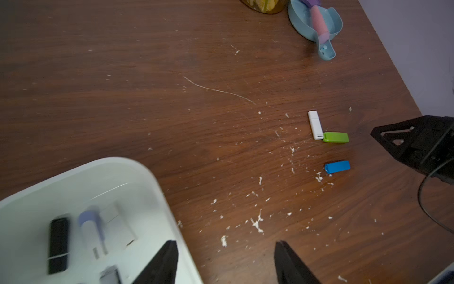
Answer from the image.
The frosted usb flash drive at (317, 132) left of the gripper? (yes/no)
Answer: No
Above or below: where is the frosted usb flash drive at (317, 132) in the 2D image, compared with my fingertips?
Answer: Above
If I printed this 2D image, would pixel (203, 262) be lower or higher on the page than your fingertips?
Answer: Lower
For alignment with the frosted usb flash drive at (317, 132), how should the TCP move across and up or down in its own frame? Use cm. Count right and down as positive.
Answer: [18.3, 2.6]
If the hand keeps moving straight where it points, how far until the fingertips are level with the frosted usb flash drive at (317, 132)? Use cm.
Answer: 23.8
